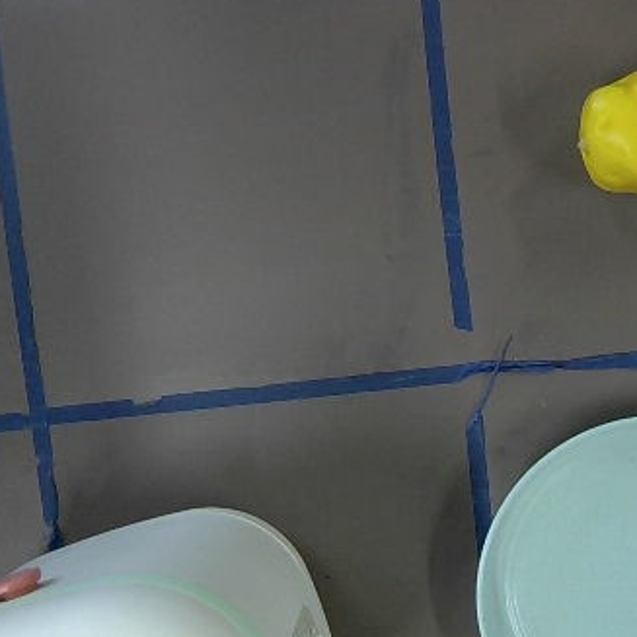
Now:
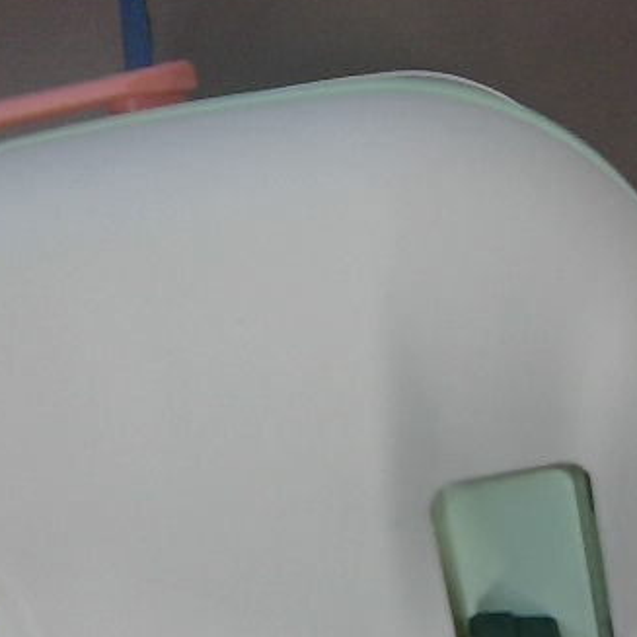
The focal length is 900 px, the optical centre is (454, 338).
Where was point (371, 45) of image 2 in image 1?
[183, 485]
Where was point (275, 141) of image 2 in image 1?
[58, 620]
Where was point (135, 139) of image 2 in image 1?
[5, 622]
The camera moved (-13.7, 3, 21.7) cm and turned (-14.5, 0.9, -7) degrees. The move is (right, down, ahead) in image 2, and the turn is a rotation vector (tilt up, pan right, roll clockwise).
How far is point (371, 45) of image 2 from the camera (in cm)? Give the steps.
Match in image 1: (183, 485)
Lens distortion: small
With the camera's turn undone = (183, 485) rotated by (14.5, -0.9, 7) degrees = (167, 221)
Disparity in x = 167 - 371 = -204 px
Pixels from centre = 167 - 454 = -287 px
Depth = (focal length × move right - pixels from centre × move ahead) / disparity = (900 × (-13.7) - (-287) × 21.7) / (-204) = (-12330 - (-6227.9)) / (-204) = -6102.1 / (-204) = 29.9 cm
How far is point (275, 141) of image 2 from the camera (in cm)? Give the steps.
Match in image 1: (58, 620)
Lens distortion: small
With the camera's turn undone = (58, 620) rotated by (14.5, -0.9, 7) degrees = (40, 336)
Disparity in x = 40 - 275 = -235 px
Pixels from centre = 40 - 454 = -414 px
Depth = (focal length × move right - pixels from centre × move ahead) / disparity = (900 × (-13.7) - (-414) × 21.7) / (-235) = (-12330 - (-8983.8)) / (-235) = -3346.2 / (-235) = 14.2 cm
